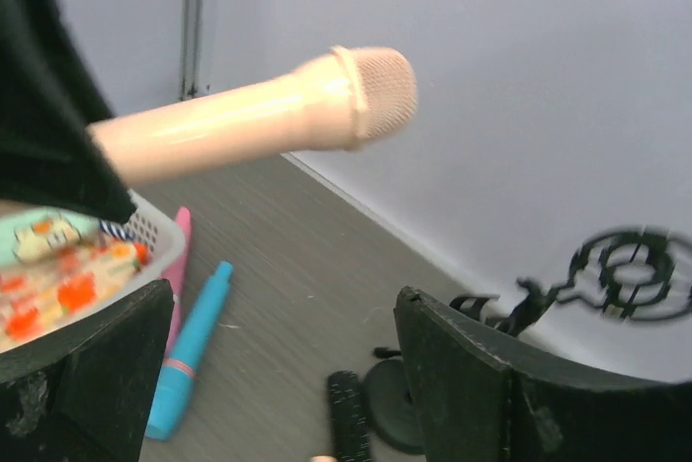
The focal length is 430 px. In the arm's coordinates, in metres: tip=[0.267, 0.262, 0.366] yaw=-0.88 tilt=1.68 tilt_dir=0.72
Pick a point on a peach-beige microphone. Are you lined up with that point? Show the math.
Peach-beige microphone: pixel (337, 104)
Where the gripper would land if lowered straight down: below the image
Error right in the image ≈ 0.018 m
Error up in the image ≈ 0.083 m
Image right, in the arm's axes = (cos(yaw), sin(yaw)) = (cos(-0.88), sin(-0.88)) = (0.637, -0.771)
Image up, in the arm's axes = (-sin(yaw), cos(yaw)) = (0.771, 0.637)
Move = error right × image right + error up × image up = 0.018 × (0.637, -0.771) + 0.083 × (0.771, 0.637) = (0.075, 0.039) m
Target = tip + move = (0.267, 0.262) + (0.075, 0.039) = (0.342, 0.301) m
Length of the move = √(0.075² + 0.039²) = 0.085 m
Lined up (within 0.02 m)? 0.085 ≥ 0.02, so no
